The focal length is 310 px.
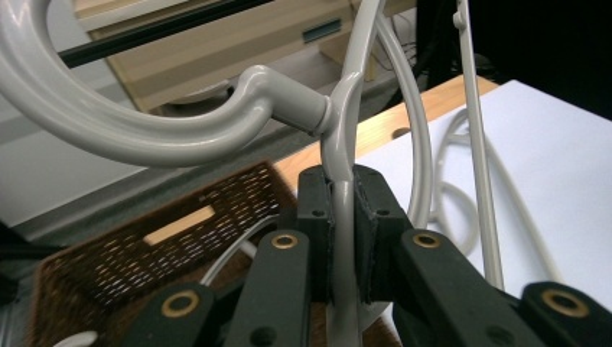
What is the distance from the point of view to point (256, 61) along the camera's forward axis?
143.2 cm

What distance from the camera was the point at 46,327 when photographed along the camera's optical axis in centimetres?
27.7

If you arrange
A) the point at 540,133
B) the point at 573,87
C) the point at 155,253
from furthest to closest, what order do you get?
1. the point at 573,87
2. the point at 540,133
3. the point at 155,253

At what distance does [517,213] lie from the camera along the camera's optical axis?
406mm

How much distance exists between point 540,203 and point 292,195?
33.4cm

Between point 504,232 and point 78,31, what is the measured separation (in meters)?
1.325

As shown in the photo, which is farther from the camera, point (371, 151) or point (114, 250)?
point (371, 151)

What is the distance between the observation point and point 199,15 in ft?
3.003

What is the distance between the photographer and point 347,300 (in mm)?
81

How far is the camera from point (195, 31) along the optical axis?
1.233m

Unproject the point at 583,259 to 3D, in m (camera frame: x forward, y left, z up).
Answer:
(0.354, -0.315, -0.098)

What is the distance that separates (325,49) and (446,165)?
177.8 centimetres

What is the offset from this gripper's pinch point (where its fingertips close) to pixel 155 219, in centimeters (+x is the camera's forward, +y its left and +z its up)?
(23.1, 17.7, -4.3)

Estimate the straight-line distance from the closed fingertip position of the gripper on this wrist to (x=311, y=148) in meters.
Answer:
0.474

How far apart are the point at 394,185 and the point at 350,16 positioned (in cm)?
131.0

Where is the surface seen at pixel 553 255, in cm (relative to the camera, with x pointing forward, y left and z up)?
(36.2, -28.8, -9.5)

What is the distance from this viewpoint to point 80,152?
1234mm

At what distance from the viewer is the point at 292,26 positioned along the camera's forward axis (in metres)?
1.413

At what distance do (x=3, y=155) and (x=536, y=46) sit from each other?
6.415 ft

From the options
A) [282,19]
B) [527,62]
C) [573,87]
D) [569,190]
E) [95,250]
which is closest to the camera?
[95,250]

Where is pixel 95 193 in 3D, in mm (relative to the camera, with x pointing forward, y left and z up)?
(1342, 910, -84)

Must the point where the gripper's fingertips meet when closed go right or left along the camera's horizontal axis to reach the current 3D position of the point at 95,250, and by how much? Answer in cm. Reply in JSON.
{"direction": "left", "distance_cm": 23.5}

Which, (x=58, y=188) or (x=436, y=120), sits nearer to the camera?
(x=436, y=120)

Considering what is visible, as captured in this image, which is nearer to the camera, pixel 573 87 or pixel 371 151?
pixel 371 151

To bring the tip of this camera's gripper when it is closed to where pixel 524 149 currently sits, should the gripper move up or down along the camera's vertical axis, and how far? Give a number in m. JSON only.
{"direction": "up", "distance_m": 0.044}

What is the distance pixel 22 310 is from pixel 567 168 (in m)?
1.558

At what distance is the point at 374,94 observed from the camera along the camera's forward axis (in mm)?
1722
